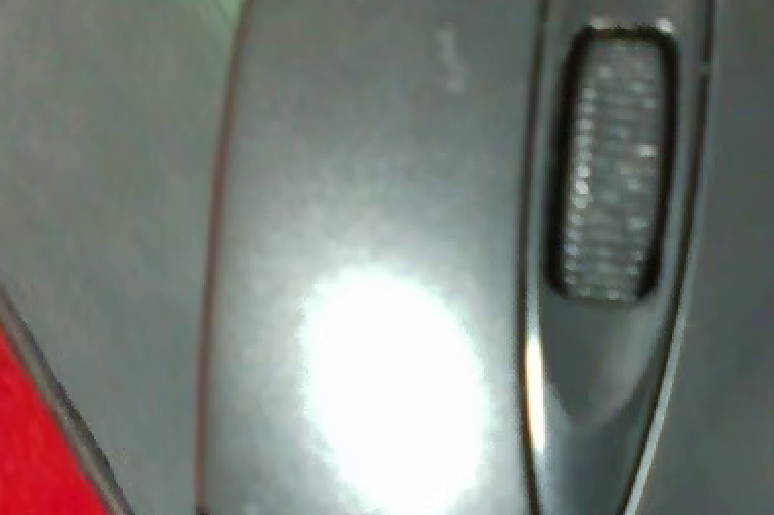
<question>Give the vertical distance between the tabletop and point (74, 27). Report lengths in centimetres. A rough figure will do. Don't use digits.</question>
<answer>zero centimetres</answer>
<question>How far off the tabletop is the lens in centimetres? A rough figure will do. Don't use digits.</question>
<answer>twenty-two centimetres</answer>
